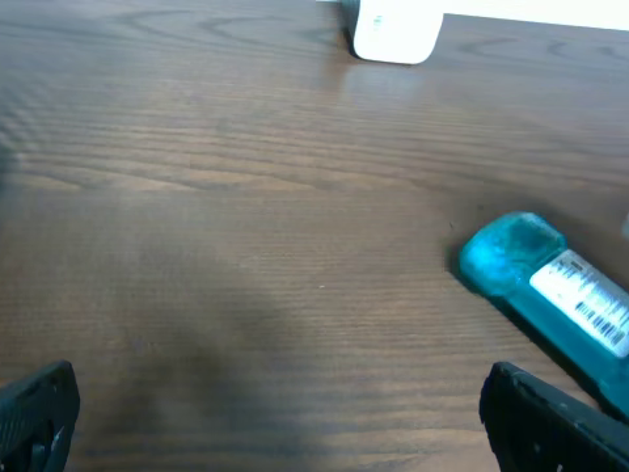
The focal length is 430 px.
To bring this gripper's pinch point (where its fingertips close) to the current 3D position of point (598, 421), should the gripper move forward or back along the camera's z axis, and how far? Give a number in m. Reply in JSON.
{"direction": "back", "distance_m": 0.025}

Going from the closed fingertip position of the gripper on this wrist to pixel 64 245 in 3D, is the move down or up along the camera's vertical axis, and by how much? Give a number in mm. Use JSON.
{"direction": "up", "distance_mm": 28}

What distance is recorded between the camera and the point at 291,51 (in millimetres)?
437

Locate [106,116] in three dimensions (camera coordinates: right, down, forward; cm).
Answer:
(-16.1, -9.3, 31.5)

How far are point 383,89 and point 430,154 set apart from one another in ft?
0.314

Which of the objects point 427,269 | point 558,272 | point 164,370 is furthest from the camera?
point 427,269

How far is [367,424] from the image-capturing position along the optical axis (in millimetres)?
209

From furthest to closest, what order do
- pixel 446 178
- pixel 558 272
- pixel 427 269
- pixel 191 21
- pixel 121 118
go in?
pixel 191 21 → pixel 446 178 → pixel 121 118 → pixel 427 269 → pixel 558 272

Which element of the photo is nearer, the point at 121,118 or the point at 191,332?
the point at 191,332

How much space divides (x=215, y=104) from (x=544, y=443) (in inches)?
13.21

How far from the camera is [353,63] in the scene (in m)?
0.444

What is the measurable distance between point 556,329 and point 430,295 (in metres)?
0.068

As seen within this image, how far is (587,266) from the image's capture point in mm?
258

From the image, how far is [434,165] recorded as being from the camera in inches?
14.01

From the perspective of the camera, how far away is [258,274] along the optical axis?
25.2cm

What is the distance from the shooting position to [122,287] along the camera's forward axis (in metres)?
0.226

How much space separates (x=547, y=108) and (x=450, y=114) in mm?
123

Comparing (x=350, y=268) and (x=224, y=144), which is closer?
(x=350, y=268)

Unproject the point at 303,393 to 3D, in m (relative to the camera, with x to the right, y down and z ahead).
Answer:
(-0.006, 0.079, 0.212)

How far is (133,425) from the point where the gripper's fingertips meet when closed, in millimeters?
126

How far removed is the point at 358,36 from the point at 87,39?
10.38 inches

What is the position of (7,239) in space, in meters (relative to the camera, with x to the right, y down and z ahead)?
(-0.177, 0.002, 0.229)

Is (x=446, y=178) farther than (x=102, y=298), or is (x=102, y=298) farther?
(x=446, y=178)

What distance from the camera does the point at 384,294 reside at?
26.2cm

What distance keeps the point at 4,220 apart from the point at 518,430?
0.274 metres

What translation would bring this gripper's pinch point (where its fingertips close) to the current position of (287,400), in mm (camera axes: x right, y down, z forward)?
(-4, 47, 113)

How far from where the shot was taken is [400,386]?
22.6 cm
